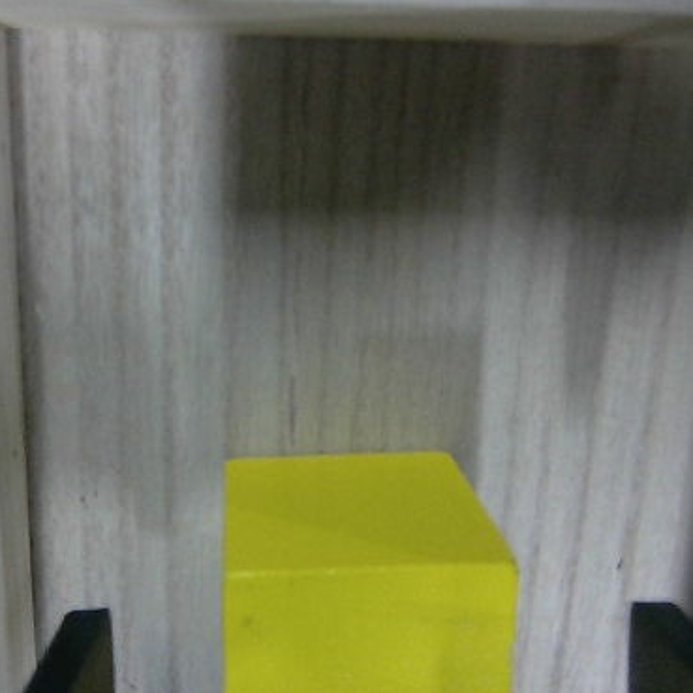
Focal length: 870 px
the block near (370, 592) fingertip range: 1.5 centimeters
